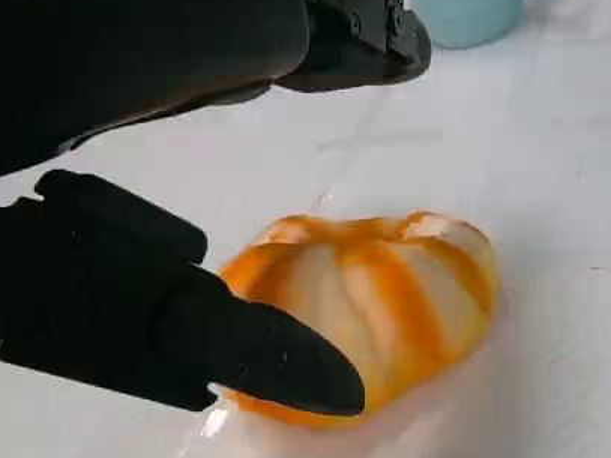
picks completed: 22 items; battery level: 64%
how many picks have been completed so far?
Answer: 22 items have been picked so far.
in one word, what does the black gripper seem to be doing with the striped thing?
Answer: grasping
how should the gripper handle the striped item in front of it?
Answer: close the fingers gently around its sides so it doesn't get squashed.
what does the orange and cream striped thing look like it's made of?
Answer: bread or soft dough
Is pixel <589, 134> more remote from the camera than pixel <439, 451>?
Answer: yes
